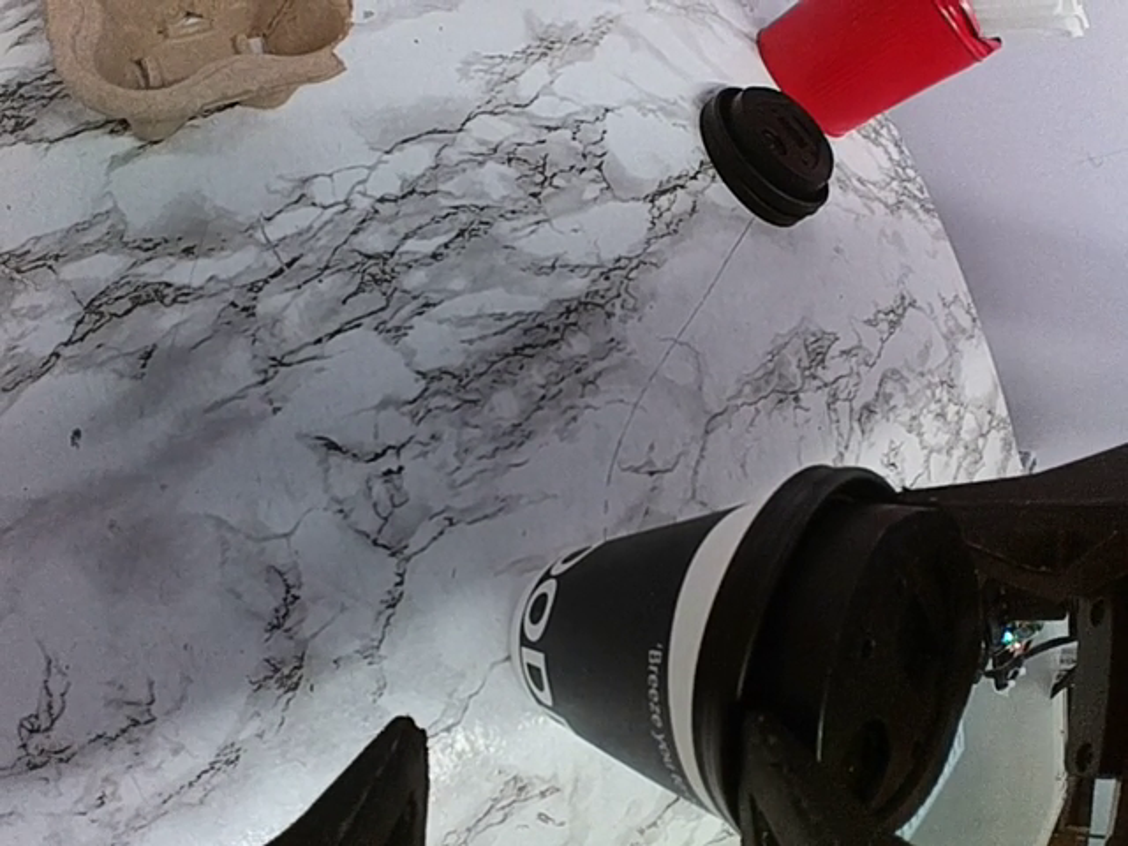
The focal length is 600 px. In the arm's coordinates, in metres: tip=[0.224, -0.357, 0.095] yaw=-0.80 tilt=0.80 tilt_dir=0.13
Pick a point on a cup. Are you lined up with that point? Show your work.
Cup: pixel (635, 644)
Spot straight below the gripper: (421, 655)
Gap right in the picture ≈ 0.020 m
Gap up in the picture ≈ 0.014 m
Picture right, in the arm's axes = (cos(yaw), sin(yaw)) = (cos(-0.80), sin(-0.80)) = (0.697, -0.717)
Picture up, in the arm's axes = (-sin(yaw), cos(yaw)) = (0.717, 0.697)
Move = gap right × picture right + gap up × picture up = 0.020 × (0.697, -0.717) + 0.014 × (0.717, 0.697) = (0.024, -0.005) m
Target = tip + move = (0.224, -0.357) + (0.024, -0.005) = (0.248, -0.362) m
Length of the move = √(0.024² + (-0.005)²) = 0.025 m
Lined up (within 0.02 m)? 0.025 ≥ 0.02, so no
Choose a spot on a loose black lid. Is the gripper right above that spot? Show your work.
Loose black lid: pixel (767, 154)
Spot straight below the gripper: (421, 655)
Gap right in the picture ≈ 0.166 m
Gap up in the picture ≈ 0.231 m
Picture right, in the arm's axes = (cos(yaw), sin(yaw)) = (cos(-0.80), sin(-0.80)) = (0.697, -0.717)
Picture up, in the arm's axes = (-sin(yaw), cos(yaw)) = (0.717, 0.697)
Move = gap right × picture right + gap up × picture up = 0.166 × (0.697, -0.717) + 0.231 × (0.717, 0.697) = (0.281, 0.042) m
Target = tip + move = (0.224, -0.357) + (0.281, 0.042) = (0.505, -0.315) m
Length of the move = √(0.281² + 0.042²) = 0.284 m
Lined up (within 0.02 m)? 0.284 ≥ 0.02, so no
